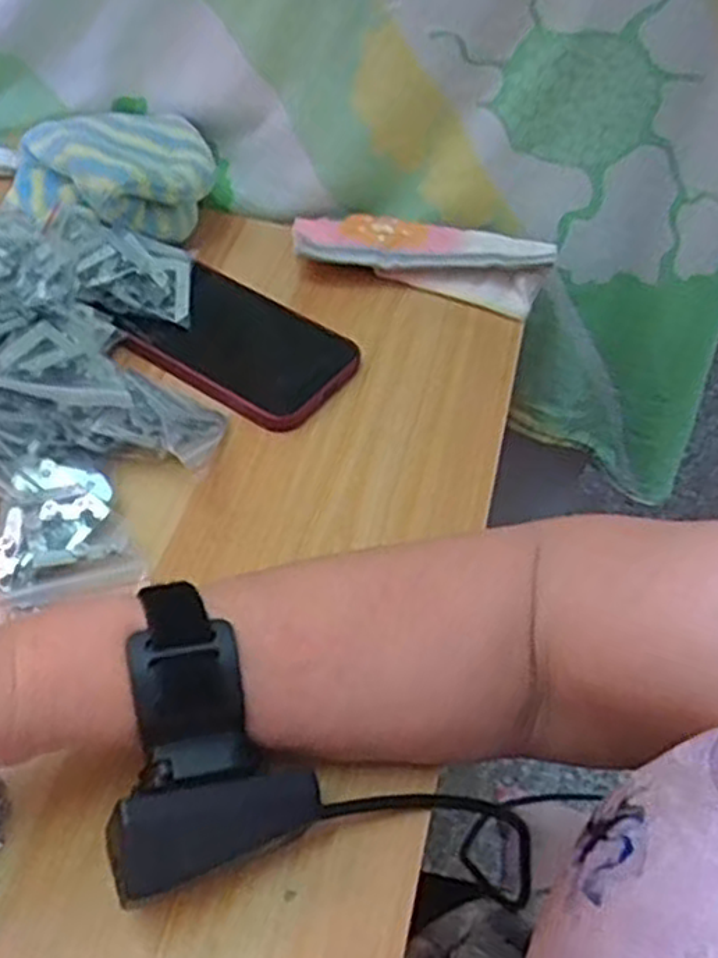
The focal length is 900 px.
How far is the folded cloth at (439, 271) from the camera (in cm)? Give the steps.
Edges: (294, 222), (541, 283)
True span ≈ 15.0 cm
Span in pixels = √((541 − 294)² + (283 − 222)²) = 254 px
Distance from the camera = focal length × true span / span in pixels = 900 × 15.0 / 254 = 53.1 cm
